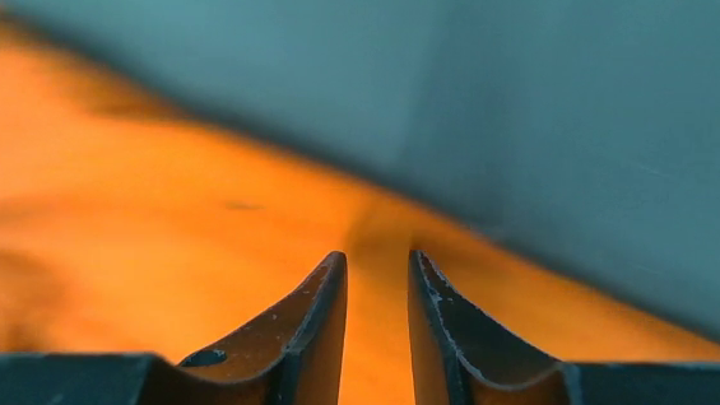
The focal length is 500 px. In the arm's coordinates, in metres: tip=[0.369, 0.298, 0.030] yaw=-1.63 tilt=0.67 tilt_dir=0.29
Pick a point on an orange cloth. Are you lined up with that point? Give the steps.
Orange cloth: at (143, 227)
Where the gripper would land if lowered straight down: (378, 256)
Offset right in the image: about -0.084 m
Offset up in the image: about 0.002 m
Image right, in the arm's axes = (cos(yaw), sin(yaw)) = (cos(-1.63), sin(-1.63)) = (-0.059, -0.998)
Image up, in the arm's axes = (-sin(yaw), cos(yaw)) = (0.998, -0.059)
Move = offset right * image right + offset up * image up = -0.084 * (-0.059, -0.998) + 0.002 * (0.998, -0.059) = (0.007, 0.084) m
Goal = tip + move = (0.369, 0.298) + (0.007, 0.084) = (0.376, 0.382) m
Length of the move = sqrt(0.007^2 + 0.084^2) = 0.084 m
Lined up (within 0.02 m)? 0.084 >= 0.02, so no
